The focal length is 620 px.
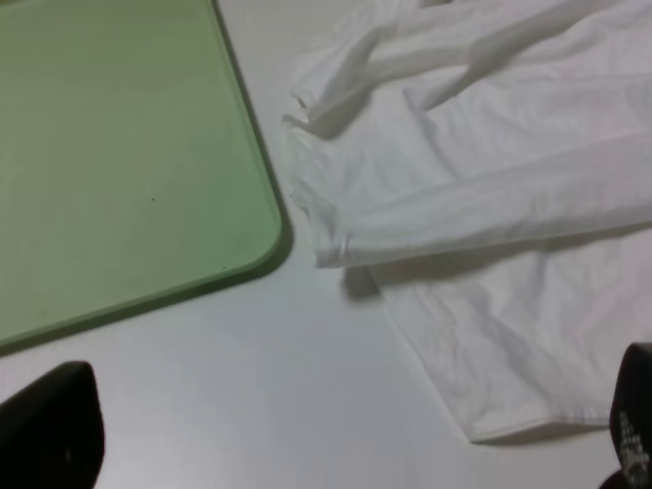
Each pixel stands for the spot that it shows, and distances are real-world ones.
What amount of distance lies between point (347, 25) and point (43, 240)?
0.301 m

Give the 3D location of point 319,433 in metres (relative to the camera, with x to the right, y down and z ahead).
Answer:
(-0.003, 0.108, 0.351)

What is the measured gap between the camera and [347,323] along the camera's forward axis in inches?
15.17

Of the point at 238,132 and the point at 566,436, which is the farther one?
the point at 238,132

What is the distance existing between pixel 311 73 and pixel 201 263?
0.190 m

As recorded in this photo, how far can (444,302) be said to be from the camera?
0.387 metres

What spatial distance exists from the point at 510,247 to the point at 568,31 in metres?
0.200

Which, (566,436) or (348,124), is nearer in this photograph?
(566,436)

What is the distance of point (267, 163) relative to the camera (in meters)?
0.460

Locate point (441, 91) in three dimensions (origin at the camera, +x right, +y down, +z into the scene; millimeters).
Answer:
(90, -116, 482)

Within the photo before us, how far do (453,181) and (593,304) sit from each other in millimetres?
118

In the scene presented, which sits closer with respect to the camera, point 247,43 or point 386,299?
point 386,299

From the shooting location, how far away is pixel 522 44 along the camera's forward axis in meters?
0.487

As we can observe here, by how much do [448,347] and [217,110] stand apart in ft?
0.852

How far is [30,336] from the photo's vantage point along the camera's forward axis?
39.7 centimetres

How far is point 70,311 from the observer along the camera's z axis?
1.326 feet

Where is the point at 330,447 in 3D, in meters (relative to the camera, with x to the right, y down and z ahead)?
(0.003, 0.115, 0.346)

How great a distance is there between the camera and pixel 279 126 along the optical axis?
47.9 centimetres

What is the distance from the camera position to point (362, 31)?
1.730 feet

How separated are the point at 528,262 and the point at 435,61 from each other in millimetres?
193

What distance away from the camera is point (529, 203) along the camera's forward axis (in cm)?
40.0
